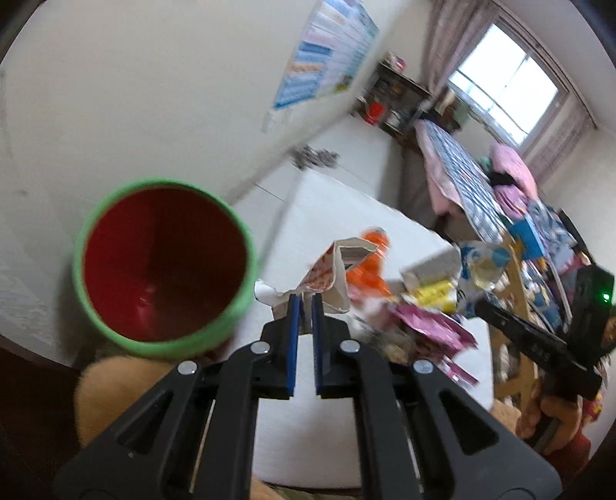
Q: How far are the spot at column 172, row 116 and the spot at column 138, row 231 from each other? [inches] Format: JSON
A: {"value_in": 9.6}
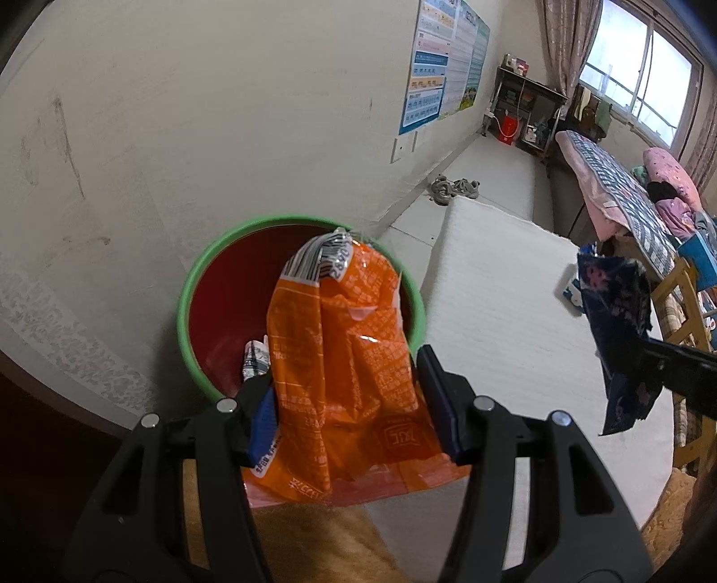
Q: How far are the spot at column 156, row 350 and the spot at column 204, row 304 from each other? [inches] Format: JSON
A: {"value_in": 8.3}
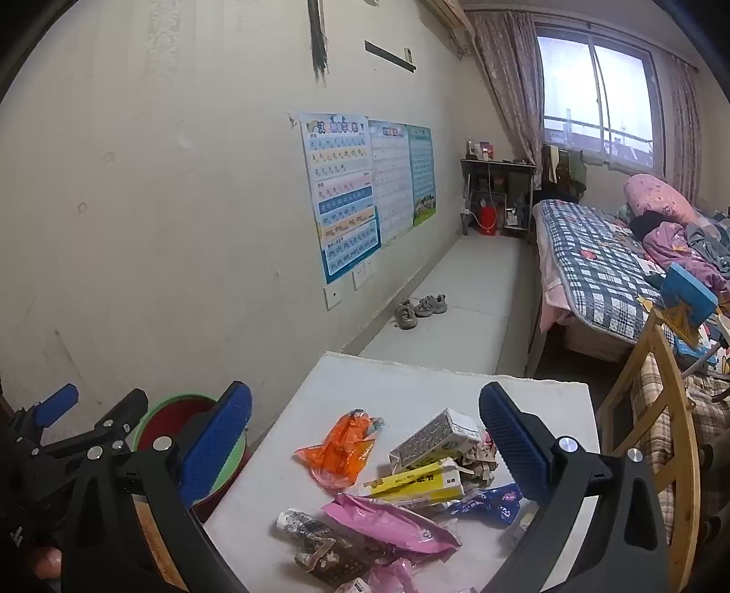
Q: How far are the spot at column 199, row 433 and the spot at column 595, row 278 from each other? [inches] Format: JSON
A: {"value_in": 36.9}
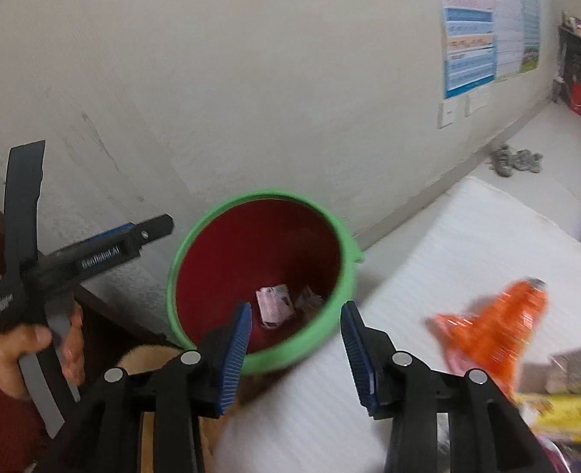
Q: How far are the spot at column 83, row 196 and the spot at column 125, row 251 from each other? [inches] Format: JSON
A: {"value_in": 12.8}
